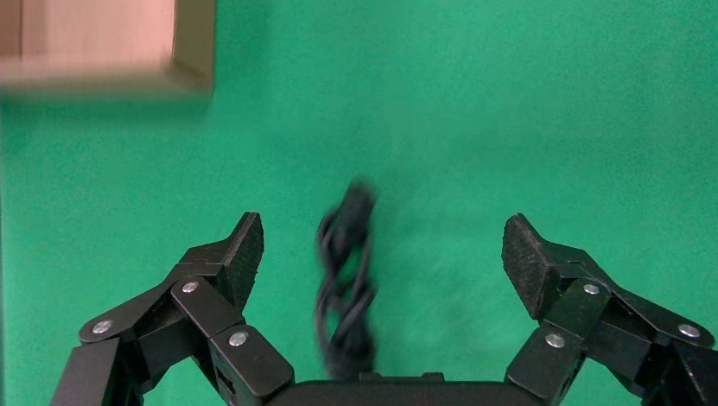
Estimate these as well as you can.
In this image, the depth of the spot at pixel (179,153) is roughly 309 mm.
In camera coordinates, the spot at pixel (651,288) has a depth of 257 mm.
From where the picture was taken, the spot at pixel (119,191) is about 317 mm away.
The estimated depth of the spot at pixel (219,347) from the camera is 83 mm.
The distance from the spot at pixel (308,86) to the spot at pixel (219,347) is 244 mm.
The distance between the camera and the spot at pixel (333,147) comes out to 291 mm.
